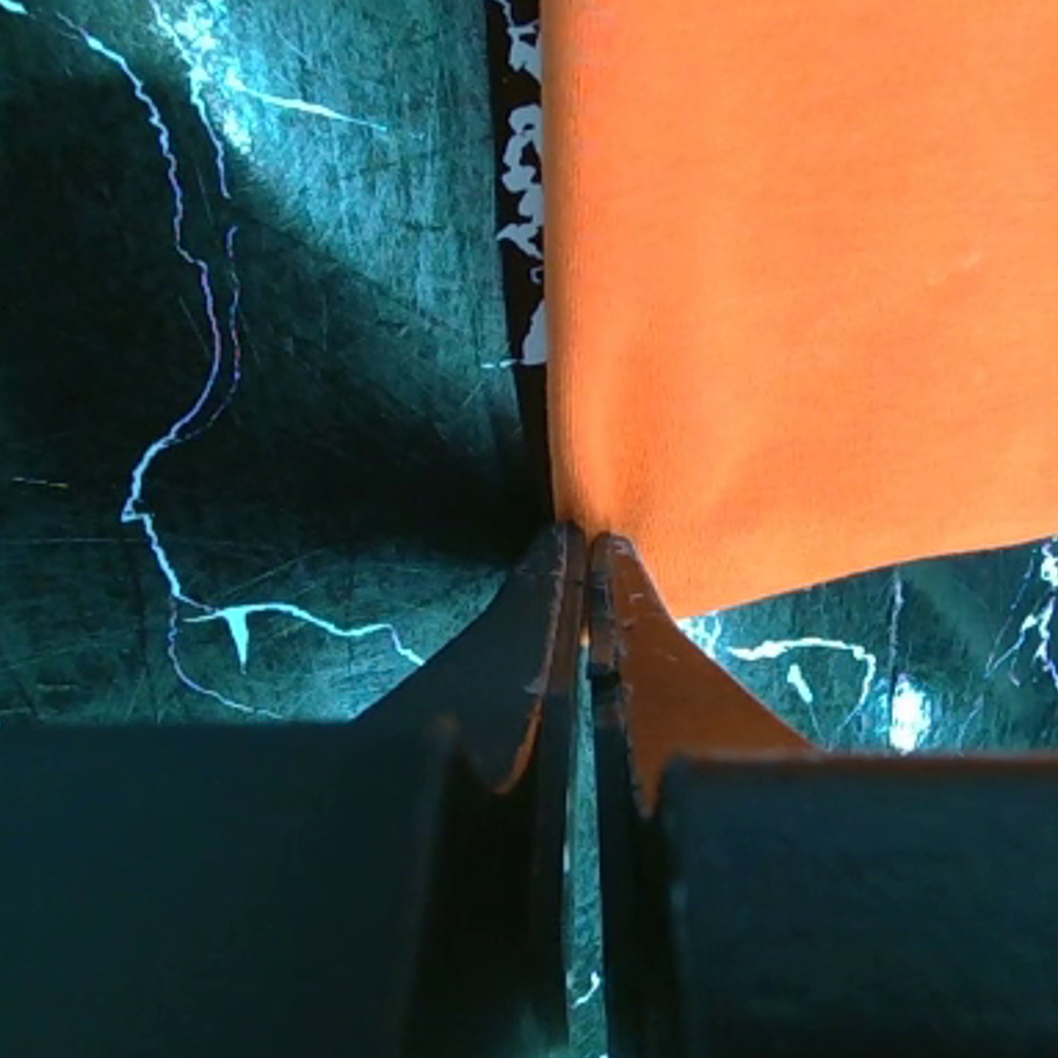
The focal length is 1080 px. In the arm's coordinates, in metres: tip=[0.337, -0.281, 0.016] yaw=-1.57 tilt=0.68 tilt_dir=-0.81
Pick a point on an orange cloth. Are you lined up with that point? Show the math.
Orange cloth: pixel (1015, 111)
Going straight down, the gripper lands at: (587, 565)
Gap right in the image: about 0.068 m
Gap up in the image: about 0.058 m
Image right, in the arm's axes = (cos(yaw), sin(yaw)) = (cos(-1.57), sin(-1.57)) = (0.001, -1.000)
Image up, in the arm's axes = (-sin(yaw), cos(yaw)) = (1.000, 0.001)
Move = gap right * image right + gap up * image up = 0.068 * (0.001, -1.000) + 0.058 * (1.000, 0.001) = (0.058, -0.068) m
Target = tip + move = (0.337, -0.281) + (0.058, -0.068) = (0.395, -0.349) m
Distance to move = sqrt(0.058^2 + (-0.068)^2) = 0.089 m
Lined up (within 0.02 m)? 0.089 >= 0.02, so no
